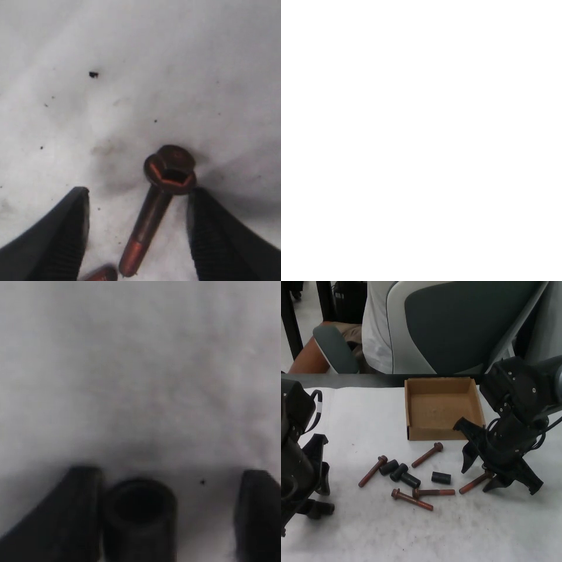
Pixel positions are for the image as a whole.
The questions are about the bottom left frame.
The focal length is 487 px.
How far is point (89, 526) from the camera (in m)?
0.103
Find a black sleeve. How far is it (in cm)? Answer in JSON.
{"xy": [141, 551], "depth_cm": 10.9}
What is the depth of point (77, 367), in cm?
10.6
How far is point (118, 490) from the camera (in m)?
0.115
